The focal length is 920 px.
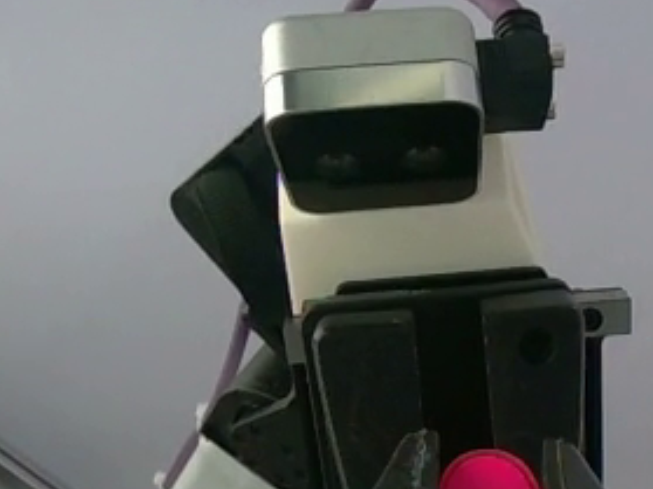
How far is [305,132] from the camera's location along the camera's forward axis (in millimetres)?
186

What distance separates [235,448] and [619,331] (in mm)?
193

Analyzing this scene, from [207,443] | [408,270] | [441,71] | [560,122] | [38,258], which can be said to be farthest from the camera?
[38,258]

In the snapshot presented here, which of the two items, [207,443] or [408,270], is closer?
[408,270]

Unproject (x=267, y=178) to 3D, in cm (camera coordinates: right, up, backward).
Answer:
(-1.5, 1.8, -27.1)

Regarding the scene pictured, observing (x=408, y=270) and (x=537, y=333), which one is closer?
(x=537, y=333)

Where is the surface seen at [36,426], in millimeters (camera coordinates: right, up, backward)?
(-228, -148, -776)

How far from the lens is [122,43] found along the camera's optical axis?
739 millimetres

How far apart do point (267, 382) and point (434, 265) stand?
14.3 centimetres

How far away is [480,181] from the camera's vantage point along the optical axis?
0.203 m

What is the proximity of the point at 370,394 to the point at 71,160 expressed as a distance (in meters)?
0.603

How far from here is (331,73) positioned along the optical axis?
174mm

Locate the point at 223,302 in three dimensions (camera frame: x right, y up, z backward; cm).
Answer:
(-7.9, -4.8, -75.4)

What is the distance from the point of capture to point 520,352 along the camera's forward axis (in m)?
0.186

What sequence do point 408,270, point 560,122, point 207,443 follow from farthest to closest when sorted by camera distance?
point 560,122 → point 207,443 → point 408,270

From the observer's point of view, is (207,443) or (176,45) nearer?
(207,443)

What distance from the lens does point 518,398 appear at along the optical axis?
0.186 metres

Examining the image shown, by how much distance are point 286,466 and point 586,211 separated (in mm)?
421

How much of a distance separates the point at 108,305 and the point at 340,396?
23.28 inches

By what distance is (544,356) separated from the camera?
0.186m

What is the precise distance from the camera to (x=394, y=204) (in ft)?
0.679

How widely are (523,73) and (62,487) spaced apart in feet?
2.247

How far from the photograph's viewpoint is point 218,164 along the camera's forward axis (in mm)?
274
